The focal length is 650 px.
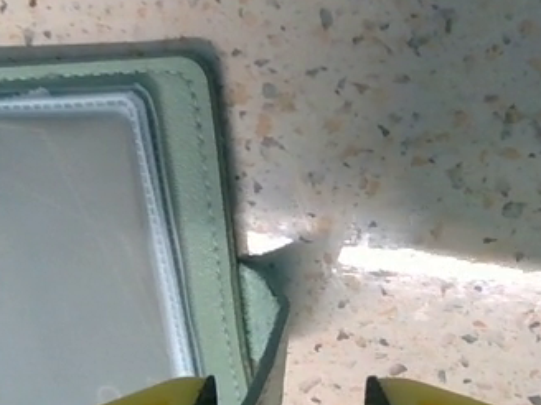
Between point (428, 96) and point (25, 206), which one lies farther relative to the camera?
point (25, 206)

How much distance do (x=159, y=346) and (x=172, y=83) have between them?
5.6 cm

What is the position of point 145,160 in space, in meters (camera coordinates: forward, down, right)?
(0.122, -0.008, -0.023)

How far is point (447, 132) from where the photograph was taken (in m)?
0.10

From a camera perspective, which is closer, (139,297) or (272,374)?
(272,374)

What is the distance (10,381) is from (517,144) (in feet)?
0.38

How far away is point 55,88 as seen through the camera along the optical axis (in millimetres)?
120

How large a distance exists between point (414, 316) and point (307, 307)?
0.02 meters

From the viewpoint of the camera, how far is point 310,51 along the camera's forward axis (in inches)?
4.18

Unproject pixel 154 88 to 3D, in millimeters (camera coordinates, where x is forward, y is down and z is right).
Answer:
(116, -21, -21)

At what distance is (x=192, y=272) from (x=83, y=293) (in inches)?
0.90

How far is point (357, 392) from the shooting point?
13.3 cm

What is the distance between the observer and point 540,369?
0.390ft

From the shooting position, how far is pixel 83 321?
13.4 cm

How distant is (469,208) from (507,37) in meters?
0.03

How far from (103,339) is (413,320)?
0.208ft

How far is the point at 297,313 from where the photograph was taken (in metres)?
0.13

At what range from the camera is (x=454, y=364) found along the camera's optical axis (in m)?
0.12

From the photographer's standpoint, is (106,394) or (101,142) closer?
(101,142)

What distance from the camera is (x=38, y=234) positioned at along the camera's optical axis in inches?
5.04

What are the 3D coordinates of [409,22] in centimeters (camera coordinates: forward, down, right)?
(10.0, -2.8, 2.2)
